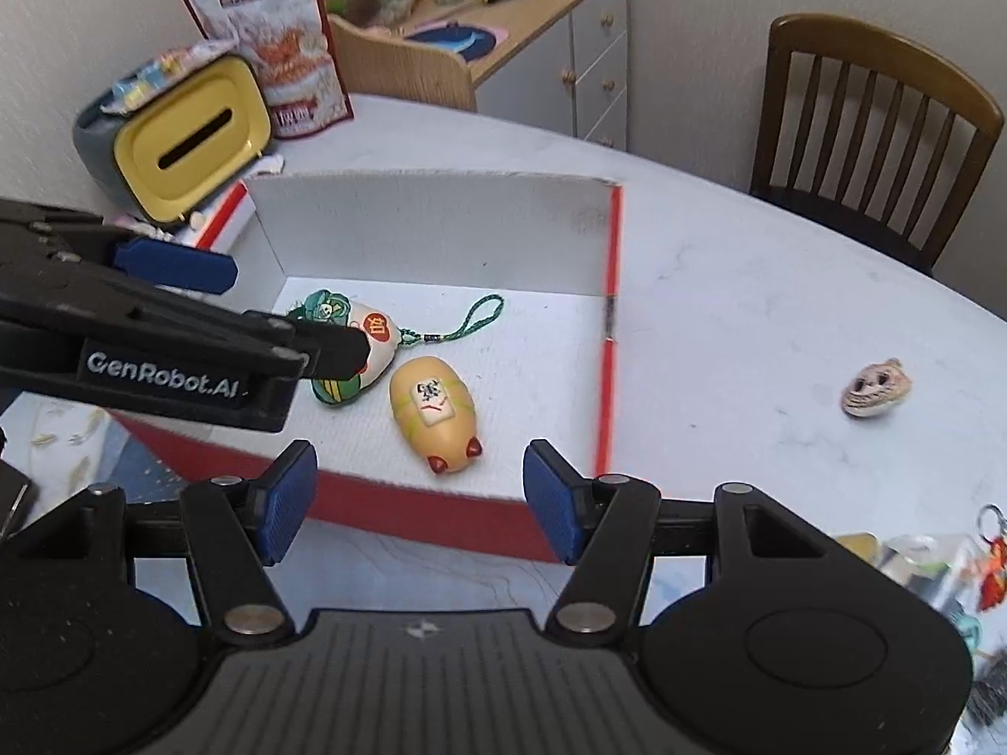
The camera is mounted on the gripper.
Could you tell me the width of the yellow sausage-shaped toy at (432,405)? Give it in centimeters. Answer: 4.6 centimeters
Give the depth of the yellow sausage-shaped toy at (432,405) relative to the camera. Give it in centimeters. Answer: 33.1 centimeters
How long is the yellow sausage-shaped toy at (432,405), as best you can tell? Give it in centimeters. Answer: 7.5 centimeters
